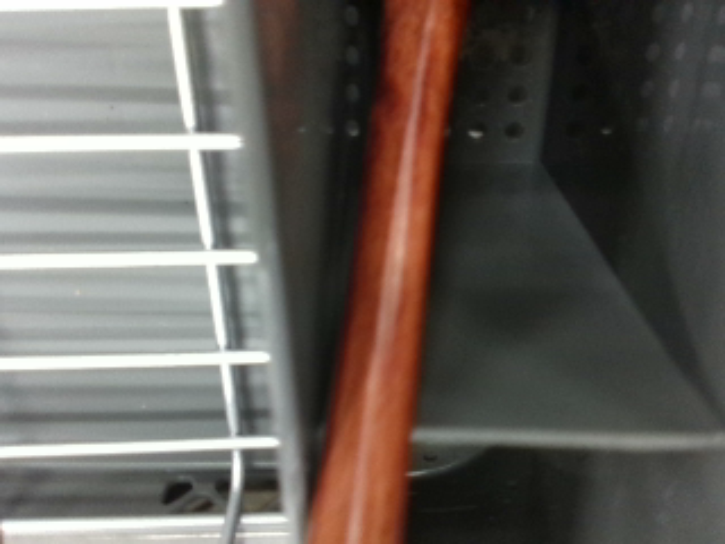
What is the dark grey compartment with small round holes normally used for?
It is normally used for holding items upright while allowing air or water to pass through.
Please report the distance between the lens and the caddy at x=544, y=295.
10.7 centimeters
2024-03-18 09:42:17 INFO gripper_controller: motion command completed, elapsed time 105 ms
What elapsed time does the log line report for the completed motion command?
105 ms
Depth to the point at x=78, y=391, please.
21.4 centimeters
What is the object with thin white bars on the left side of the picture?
A wire rack
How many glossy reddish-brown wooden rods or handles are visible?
One
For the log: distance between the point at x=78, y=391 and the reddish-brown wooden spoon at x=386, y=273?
16.9 centimeters
